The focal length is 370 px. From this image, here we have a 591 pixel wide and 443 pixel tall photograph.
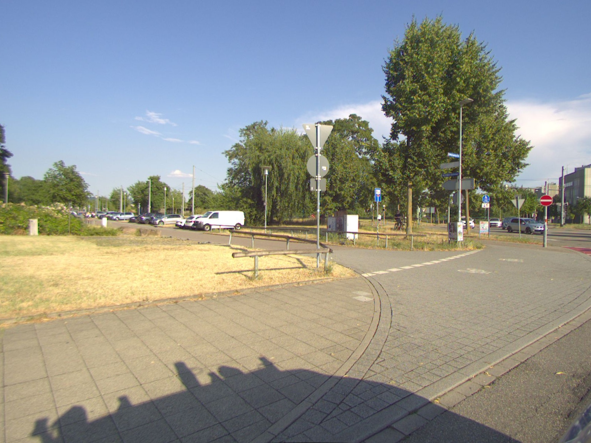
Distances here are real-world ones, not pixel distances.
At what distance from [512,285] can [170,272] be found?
24.4 feet

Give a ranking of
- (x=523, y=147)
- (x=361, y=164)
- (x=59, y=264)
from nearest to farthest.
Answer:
(x=59, y=264)
(x=523, y=147)
(x=361, y=164)

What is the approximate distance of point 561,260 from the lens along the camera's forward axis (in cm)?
1247

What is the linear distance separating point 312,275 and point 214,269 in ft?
7.55

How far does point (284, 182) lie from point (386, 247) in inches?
924

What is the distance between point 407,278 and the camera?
27.5 ft

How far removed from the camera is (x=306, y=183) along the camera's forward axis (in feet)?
139

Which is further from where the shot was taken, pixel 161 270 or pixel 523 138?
pixel 523 138

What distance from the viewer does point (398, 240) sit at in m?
20.1

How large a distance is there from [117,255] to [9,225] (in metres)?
12.1

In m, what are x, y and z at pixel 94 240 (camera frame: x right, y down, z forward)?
(-9.44, 0.87, 17.67)

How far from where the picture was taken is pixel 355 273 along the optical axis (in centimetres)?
909

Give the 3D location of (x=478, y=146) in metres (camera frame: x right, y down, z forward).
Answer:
(13.89, -5.50, 27.16)

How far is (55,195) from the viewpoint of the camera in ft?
112

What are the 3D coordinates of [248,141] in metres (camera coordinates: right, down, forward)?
(-5.07, -8.44, 40.35)

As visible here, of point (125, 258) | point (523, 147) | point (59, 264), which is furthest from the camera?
point (523, 147)

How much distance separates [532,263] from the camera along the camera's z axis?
11.5 m

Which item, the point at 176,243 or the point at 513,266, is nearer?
the point at 513,266

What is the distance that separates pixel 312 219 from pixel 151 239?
26681mm

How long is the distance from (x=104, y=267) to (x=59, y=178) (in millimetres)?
31762

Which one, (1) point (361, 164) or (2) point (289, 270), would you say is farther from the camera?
(1) point (361, 164)

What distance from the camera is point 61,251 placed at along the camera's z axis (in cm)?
1211

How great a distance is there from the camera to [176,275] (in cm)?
757
